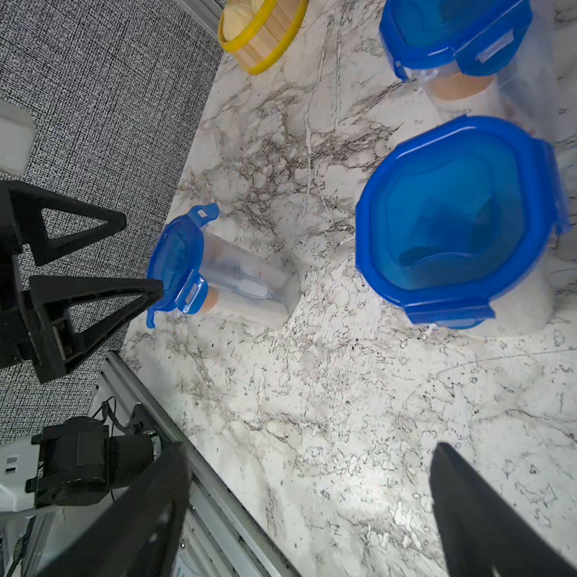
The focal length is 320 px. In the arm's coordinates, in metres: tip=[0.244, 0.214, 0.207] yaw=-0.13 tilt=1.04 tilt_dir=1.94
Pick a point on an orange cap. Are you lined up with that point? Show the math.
Orange cap: pixel (211, 300)
Where the gripper would land if lowered straight down: (481, 441)
Offset right in the image: about -0.187 m
Offset up in the image: about 0.109 m
Image right, in the arm's axes = (cos(yaw), sin(yaw)) = (cos(-0.13), sin(-0.13)) = (0.992, -0.130)
Image up, in the arm's axes = (-sin(yaw), cos(yaw)) = (0.130, 0.992)
Move = offset right * image right + offset up * image up = -0.187 * (0.992, -0.130) + 0.109 * (0.130, 0.992) = (-0.171, 0.132) m
Target = tip + move = (0.244, 0.214) + (-0.171, 0.132) = (0.073, 0.346) m
Distance to move = sqrt((-0.171)^2 + 0.132^2) = 0.216 m
Lined up (within 0.02 m)? 0.216 >= 0.02, so no
